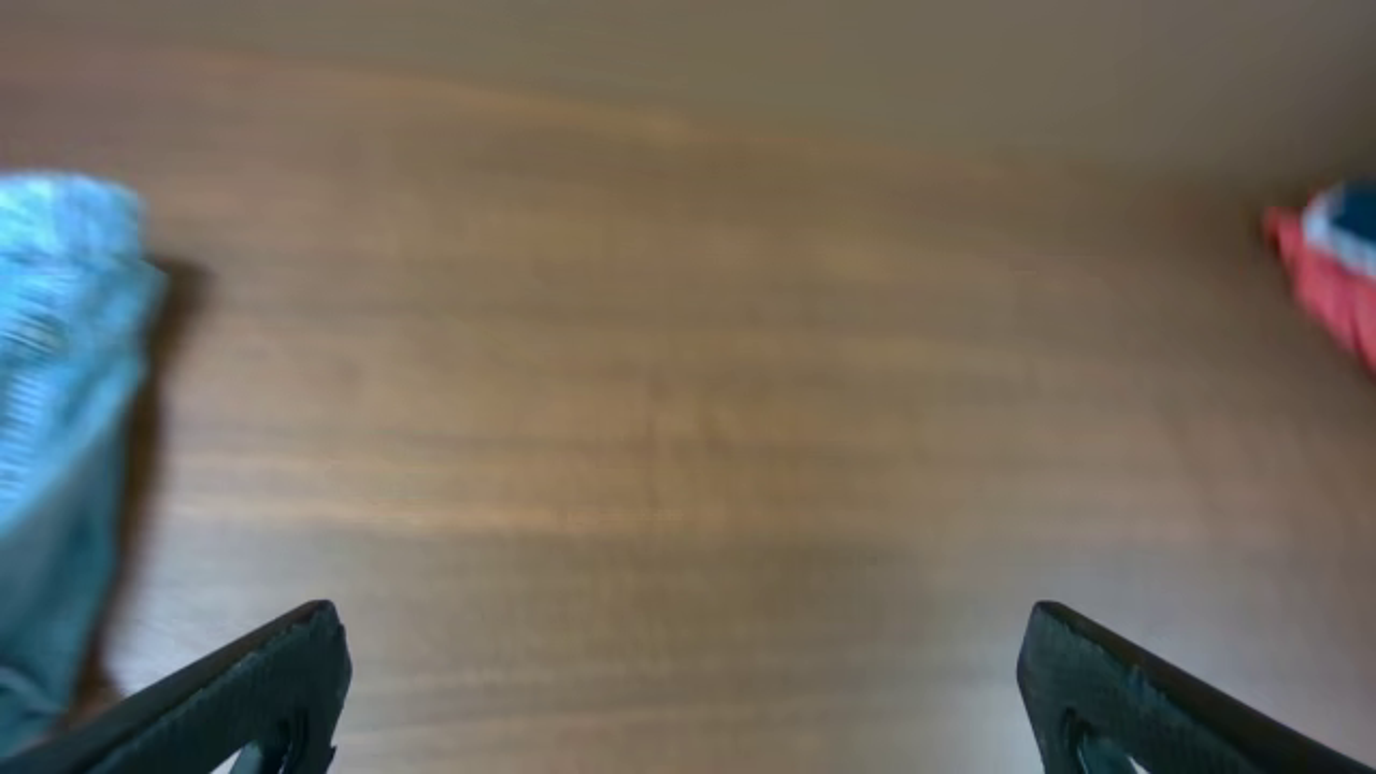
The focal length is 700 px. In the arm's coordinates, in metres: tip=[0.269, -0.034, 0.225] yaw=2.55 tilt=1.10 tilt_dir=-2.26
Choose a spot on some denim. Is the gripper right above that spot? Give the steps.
Denim: pixel (78, 278)
Going straight down, the gripper lands: below the image
Offset right in the image ~ -0.253 m
Offset up in the image ~ 0.201 m
Image right, in the arm's axes = (cos(yaw), sin(yaw)) = (cos(2.55), sin(2.55)) = (-0.830, 0.558)
Image up, in the arm's axes = (-sin(yaw), cos(yaw)) = (-0.558, -0.830)
Move = offset right * image right + offset up * image up = -0.253 * (-0.830, 0.558) + 0.201 * (-0.558, -0.830) = (0.098, -0.308) m
Target = tip + move = (0.269, -0.034) + (0.098, -0.308) = (0.367, -0.342) m
Distance to move = sqrt(0.098**2 + (-0.308)**2) = 0.323 m
Lined up (within 0.02 m)? 0.323 >= 0.02, so no
